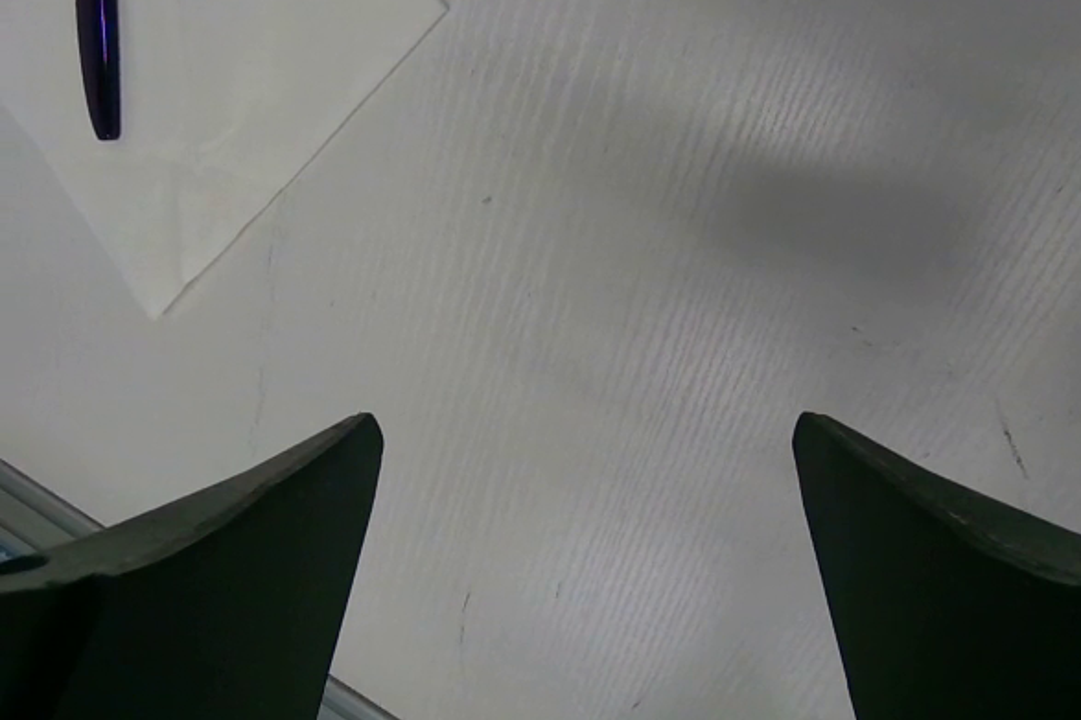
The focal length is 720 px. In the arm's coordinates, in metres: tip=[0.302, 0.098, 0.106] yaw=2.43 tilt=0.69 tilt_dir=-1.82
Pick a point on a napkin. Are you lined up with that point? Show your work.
Napkin: at (267, 10)
Going straight down, the gripper lands at: (691, 328)
Error right in the image ≈ -0.161 m
Error up in the image ≈ 0.108 m
Image right, in the arm's axes = (cos(yaw), sin(yaw)) = (cos(2.43), sin(2.43)) = (-0.757, 0.653)
Image up, in the arm's axes = (-sin(yaw), cos(yaw)) = (-0.653, -0.757)
Move = error right * image right + error up * image up = -0.161 * (-0.757, 0.653) + 0.108 * (-0.653, -0.757) = (0.051, -0.187) m
Goal = tip + move = (0.302, 0.098) + (0.051, -0.187) = (0.353, -0.089) m
Length of the move = sqrt(0.051^2 + (-0.187)^2) = 0.194 m
Lined up (within 0.02 m)? 0.194 >= 0.02, so no
